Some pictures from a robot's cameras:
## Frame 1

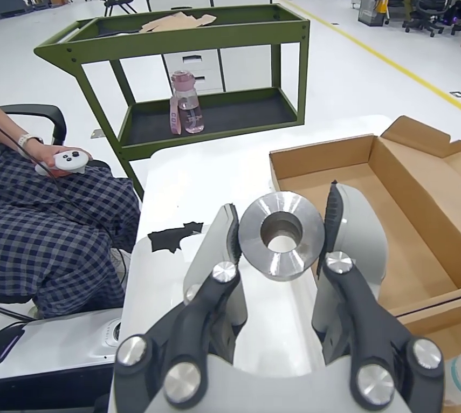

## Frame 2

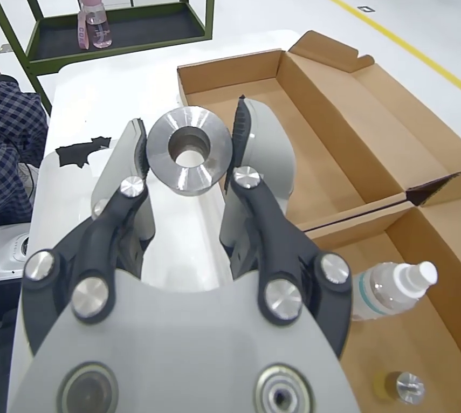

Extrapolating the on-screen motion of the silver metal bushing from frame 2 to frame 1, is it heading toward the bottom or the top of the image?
the bottom
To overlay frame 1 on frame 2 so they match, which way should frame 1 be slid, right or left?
left
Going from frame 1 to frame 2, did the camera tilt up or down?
down
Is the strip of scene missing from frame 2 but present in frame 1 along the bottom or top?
top
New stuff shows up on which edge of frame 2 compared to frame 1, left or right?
right
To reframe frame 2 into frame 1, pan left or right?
left
